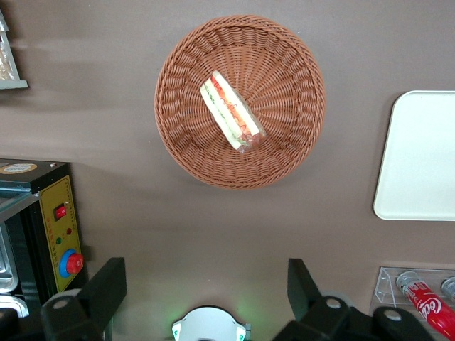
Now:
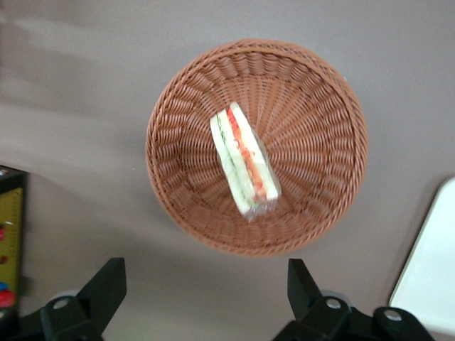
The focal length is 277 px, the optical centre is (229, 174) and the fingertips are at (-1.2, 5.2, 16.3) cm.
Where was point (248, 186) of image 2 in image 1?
[237, 129]
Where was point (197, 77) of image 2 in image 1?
[182, 57]
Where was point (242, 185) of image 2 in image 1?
[232, 129]
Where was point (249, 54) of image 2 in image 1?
[217, 30]
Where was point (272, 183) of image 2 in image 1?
[254, 124]
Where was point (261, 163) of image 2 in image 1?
[243, 110]
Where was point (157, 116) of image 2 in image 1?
[159, 94]
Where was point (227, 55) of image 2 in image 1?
[201, 34]
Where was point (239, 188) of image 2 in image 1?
[231, 132]
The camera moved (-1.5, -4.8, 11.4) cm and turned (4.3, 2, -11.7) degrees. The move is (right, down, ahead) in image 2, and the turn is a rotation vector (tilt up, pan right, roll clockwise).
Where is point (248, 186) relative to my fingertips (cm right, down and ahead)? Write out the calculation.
Same point in image 1: (237, 129)
Lens distortion: small
With the camera's turn undone = (237, 129) rotated by (-4.3, -2, 11.7) degrees = (234, 152)
Disparity in y = 152 - 186 = -34 px
Pixels from centre = 152 - 174 = -22 px
Depth = (focal length * move down - pixels from centre * move ahead) / disparity = (277 * (-4.8) - (-22) * 11.4) / (-34) = (-1329.6 - (-250.8)) / (-34) = -1078.8 / (-34) = 31.7 cm
Right of the camera = (x - centre x) * depth / focal length = (248 - 229) * 31.7 / 277 = 2.2 cm
Down from the camera = (y - centre y) * depth / focal length = (186 - 174) * 31.7 / 277 = 1.4 cm
From the fingertips = (right, down, depth) - fingertips = (2.2, 1.4, 31.7) - (-1.2, 5.2, 16.3) = (3.4, -3.8, 15.4) cm
Between the fingers? no
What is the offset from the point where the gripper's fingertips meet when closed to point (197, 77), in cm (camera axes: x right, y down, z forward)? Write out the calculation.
Same point in image 1: (182, 57)
Lens distortion: small
With the camera's turn undone = (182, 57) rotated by (-4.3, -2, 11.7) degrees = (196, 72)
Disparity in y = 72 - 77 = -5 px, too small to triangulate
Depth ~ 35.4 cm
Right of the camera = (x - centre x) * depth / focal length = (197 - 229) * 35.4 / 277 = -4.1 cm
Down from the camera = (y - centre y) * depth / focal length = (77 - 174) * 35.4 / 277 = -12.4 cm
From the fingertips = (right, down, depth) - fingertips = (-4.1, -12.4, 35.4) - (-1.2, 5.2, 16.3) = (-2.9, -17.6, 19.1) cm
Between the fingers? no
